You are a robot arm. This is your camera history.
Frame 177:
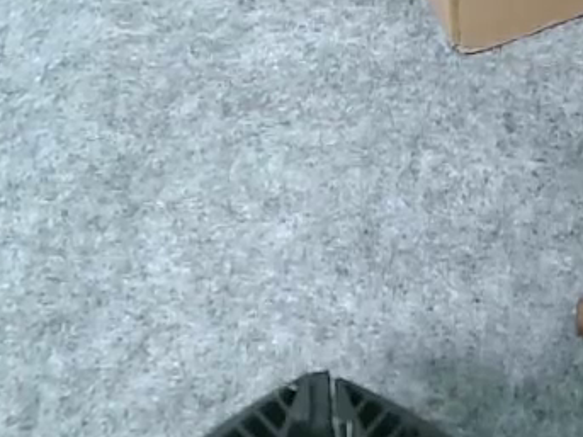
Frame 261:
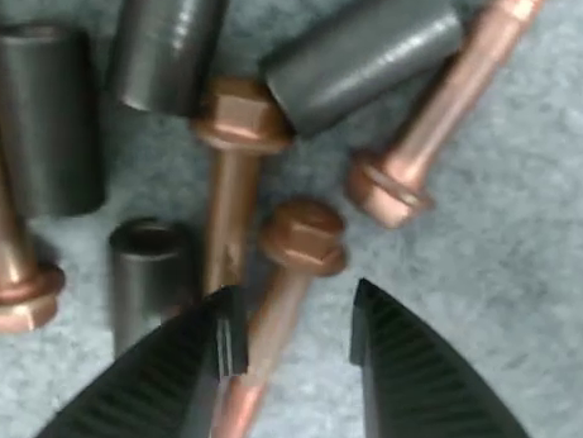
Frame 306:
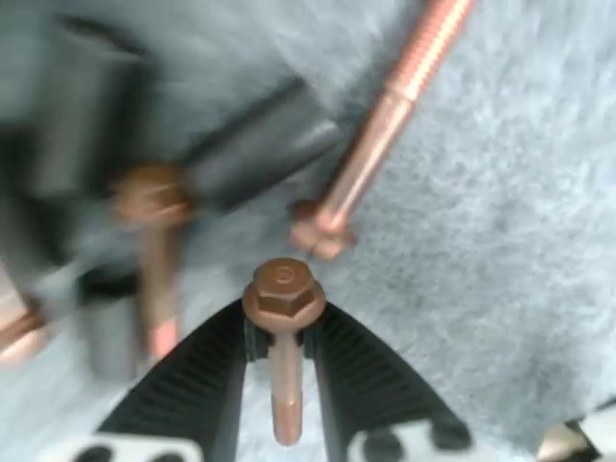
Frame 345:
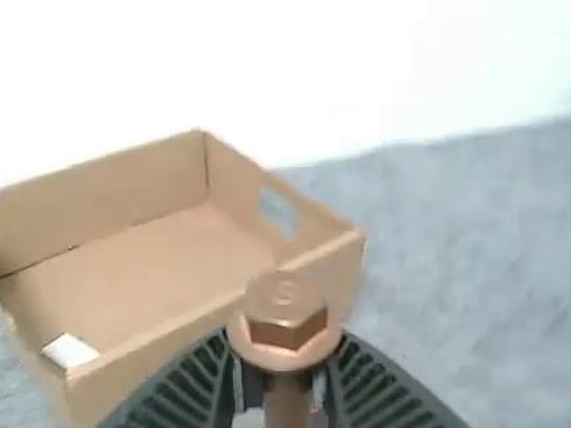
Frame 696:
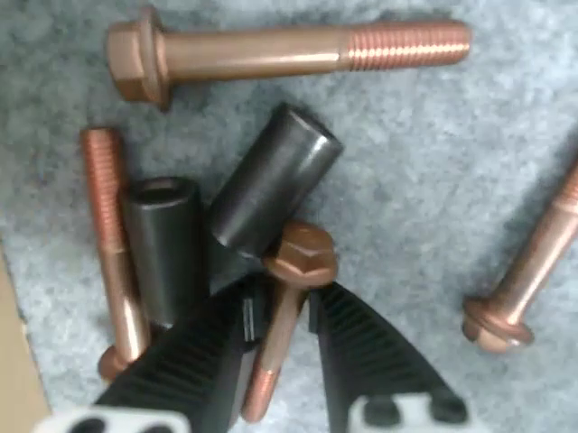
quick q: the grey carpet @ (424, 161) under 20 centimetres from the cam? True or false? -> true
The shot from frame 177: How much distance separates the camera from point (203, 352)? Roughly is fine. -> It's roughly 18 centimetres from the lens.
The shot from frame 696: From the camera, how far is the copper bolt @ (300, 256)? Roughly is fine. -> Depth: 10 centimetres.
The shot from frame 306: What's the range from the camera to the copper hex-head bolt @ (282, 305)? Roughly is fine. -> The depth is 11 centimetres.
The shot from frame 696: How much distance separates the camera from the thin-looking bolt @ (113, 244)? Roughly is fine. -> About 10 centimetres.
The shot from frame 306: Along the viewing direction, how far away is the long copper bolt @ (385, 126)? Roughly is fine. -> It's roughly 10 centimetres from the lens.
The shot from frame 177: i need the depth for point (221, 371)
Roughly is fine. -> Roughly 18 centimetres.
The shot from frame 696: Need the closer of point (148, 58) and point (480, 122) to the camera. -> The closer one is point (148, 58).
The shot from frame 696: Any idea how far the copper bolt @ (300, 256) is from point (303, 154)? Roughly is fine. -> I'd say 3 centimetres.
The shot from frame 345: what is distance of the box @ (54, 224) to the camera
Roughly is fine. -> The camera is 43 centimetres from the box @ (54, 224).
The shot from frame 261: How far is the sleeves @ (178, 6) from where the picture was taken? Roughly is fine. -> It's 10 centimetres away.
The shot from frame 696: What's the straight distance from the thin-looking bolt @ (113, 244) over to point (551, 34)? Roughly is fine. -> approx 12 centimetres
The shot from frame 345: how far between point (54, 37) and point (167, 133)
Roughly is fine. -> Roughly 11 centimetres.
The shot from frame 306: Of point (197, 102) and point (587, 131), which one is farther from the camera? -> Point (587, 131), I'd say.
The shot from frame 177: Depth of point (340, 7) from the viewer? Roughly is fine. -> Roughly 22 centimetres from the viewpoint.
